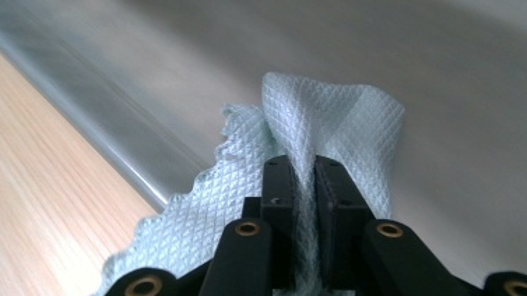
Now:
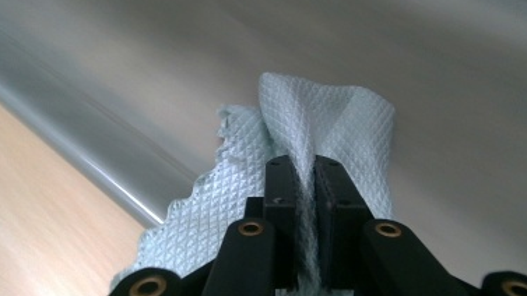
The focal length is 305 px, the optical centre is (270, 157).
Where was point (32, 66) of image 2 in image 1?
out of view
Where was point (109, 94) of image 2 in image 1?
[65, 42]
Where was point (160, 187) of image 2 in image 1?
[103, 114]
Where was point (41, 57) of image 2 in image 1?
[5, 14]
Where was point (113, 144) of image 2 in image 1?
[66, 82]
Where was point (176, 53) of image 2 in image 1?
[127, 7]
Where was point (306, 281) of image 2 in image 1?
moved
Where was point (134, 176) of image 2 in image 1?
[82, 106]
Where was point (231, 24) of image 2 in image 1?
out of view
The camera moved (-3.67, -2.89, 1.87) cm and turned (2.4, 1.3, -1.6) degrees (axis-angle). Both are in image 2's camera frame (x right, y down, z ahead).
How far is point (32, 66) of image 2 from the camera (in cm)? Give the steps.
Same point in image 1: out of view, so can't triangulate
Estimated depth: about 15.7 cm
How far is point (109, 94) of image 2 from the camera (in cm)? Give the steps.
Same point in image 1: (65, 42)
Lens distortion: small
Corrected for the turn = (65, 42) rotated by (-2.4, -1.3, 1.6) degrees = (61, 49)
Shift in x = 61 - 109 = -48 px
Pixels from centre = 61 - 270 = -209 px
Depth = (focal length * move right - pixels from centre * move ahead) / shift = (305 * (-3.67) - (-209) * 1.87) / (-48) = (-1119.35 - (-390.83)) / (-48) = -728.52 / (-48) = 15.2 cm
